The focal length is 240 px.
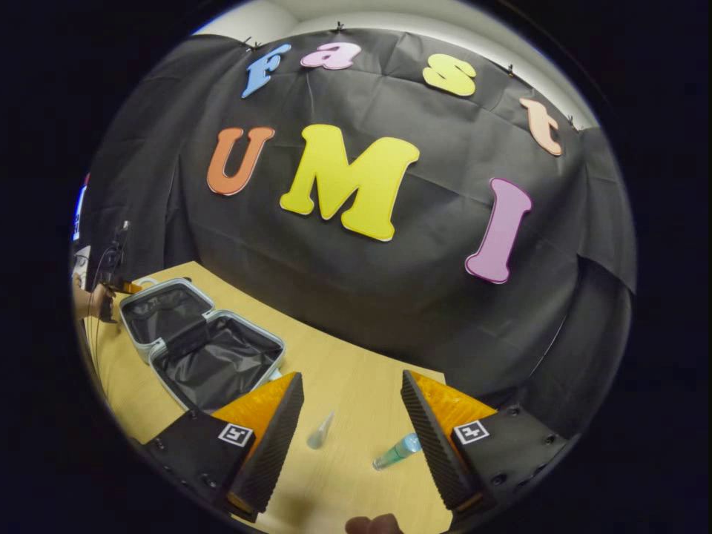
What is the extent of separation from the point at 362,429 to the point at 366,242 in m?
0.527

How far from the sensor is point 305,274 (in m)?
0.699

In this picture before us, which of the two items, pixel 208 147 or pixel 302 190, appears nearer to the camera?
pixel 302 190

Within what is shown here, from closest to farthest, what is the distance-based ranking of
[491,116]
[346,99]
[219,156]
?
1. [491,116]
2. [346,99]
3. [219,156]

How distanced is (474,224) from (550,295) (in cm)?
39.4

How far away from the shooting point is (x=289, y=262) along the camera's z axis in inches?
27.96

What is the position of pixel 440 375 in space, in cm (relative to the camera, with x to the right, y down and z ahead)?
(27.5, 39.7, 64.6)

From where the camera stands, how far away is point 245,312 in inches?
27.15

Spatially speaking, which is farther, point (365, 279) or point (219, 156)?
point (219, 156)

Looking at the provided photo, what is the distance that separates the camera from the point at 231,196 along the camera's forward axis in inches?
30.56

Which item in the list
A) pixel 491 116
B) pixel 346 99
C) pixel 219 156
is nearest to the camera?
pixel 491 116

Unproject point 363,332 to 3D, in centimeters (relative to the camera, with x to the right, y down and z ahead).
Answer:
(2.4, 23.0, 69.9)

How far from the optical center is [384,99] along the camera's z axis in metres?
0.568

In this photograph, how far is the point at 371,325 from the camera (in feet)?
2.245

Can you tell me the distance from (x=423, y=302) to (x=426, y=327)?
9.4 cm

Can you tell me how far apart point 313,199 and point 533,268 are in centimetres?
70.6

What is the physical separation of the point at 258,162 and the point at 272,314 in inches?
24.51

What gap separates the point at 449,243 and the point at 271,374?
21.60 inches

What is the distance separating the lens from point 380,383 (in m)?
0.553

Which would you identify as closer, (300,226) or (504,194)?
(504,194)

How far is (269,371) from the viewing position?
1.391 feet

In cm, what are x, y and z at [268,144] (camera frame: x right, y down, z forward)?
(-31.8, -51.0, 70.8)

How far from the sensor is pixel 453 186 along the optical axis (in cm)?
54.6
